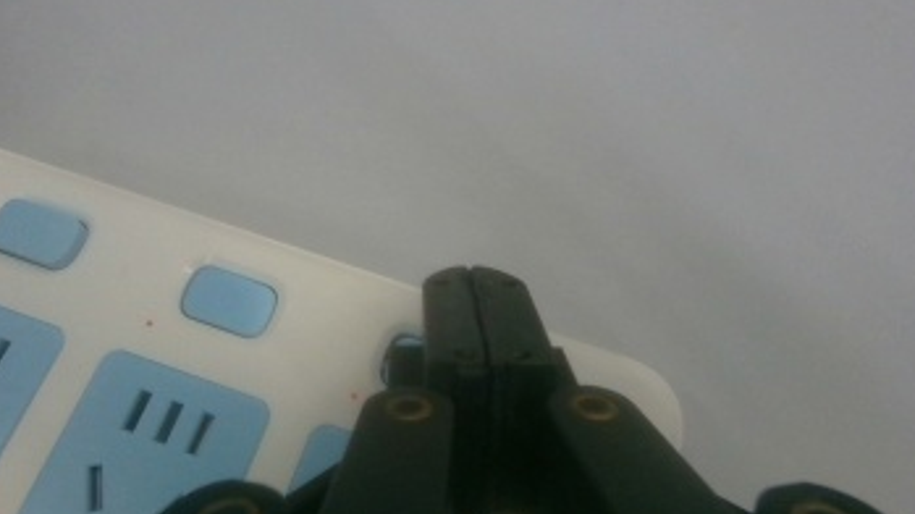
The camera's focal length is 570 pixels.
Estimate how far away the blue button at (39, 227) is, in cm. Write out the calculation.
True span: about 1.2 cm
Opposite edges: (27, 262), (46, 207)
Span in pixels = sqrt((46 - 27)^2 + (262 - 207)^2) = 58 px
Distance from the camera = focal length * true span / span in pixels = 570 * 1.2 / 58 = 11.8 cm
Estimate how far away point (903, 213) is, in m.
0.165
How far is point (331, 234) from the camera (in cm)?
15.2
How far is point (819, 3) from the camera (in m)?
0.191
